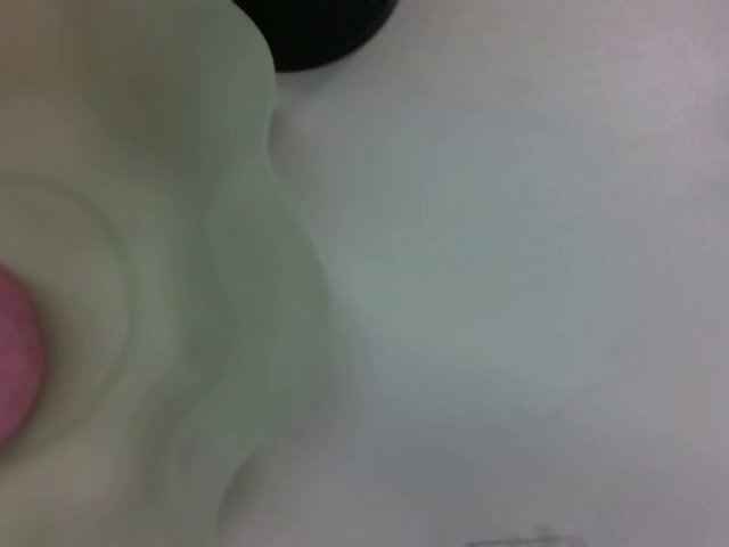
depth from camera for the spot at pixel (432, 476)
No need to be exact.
20 cm
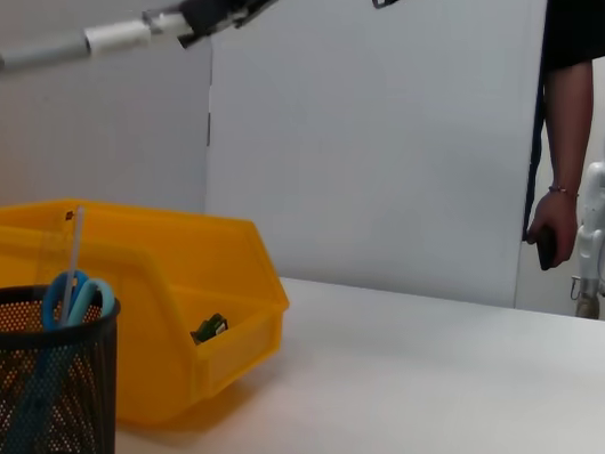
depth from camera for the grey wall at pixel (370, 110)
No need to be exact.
84 cm
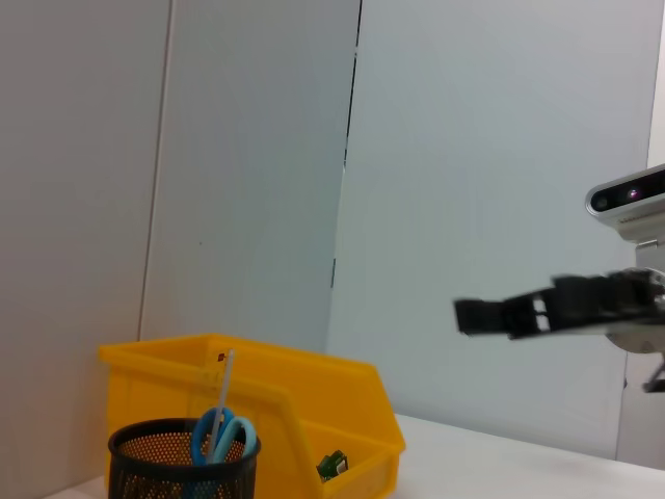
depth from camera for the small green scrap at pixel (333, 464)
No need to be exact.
52 cm
